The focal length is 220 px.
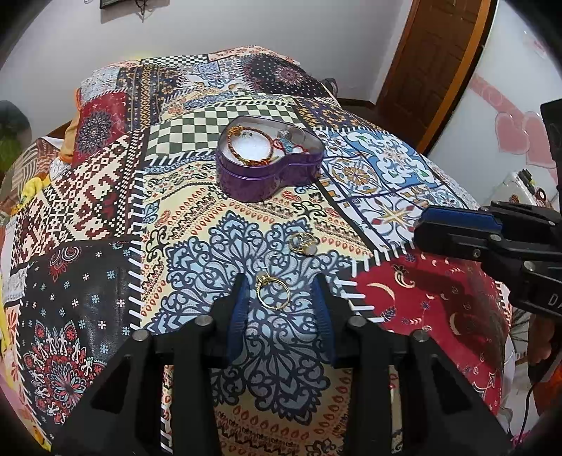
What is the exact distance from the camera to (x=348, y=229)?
0.160 m

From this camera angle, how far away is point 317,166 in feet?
0.620

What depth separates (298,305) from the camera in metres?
0.116

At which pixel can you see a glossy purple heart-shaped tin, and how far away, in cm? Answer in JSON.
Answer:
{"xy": [268, 167], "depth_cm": 15.8}

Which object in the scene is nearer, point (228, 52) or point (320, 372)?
point (320, 372)

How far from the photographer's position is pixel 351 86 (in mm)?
1622

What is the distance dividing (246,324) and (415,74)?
2074mm

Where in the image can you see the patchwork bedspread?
[88,216]

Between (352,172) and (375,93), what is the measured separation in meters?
2.161

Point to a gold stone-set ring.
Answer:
(271, 290)

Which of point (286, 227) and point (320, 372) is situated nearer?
point (320, 372)

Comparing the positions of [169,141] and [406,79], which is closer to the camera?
[169,141]

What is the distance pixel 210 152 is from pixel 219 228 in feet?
0.350

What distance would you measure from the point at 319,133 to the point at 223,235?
0.202 m

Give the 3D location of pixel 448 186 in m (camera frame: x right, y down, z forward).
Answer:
(0.254, -0.061, 0.254)

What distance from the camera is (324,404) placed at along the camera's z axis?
72 mm

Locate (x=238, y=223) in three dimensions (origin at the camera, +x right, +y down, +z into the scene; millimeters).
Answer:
(-31, -2, 154)

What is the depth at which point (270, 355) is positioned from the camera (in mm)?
95

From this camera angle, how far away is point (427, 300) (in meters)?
0.107

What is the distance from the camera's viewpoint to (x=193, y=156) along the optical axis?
0.199m
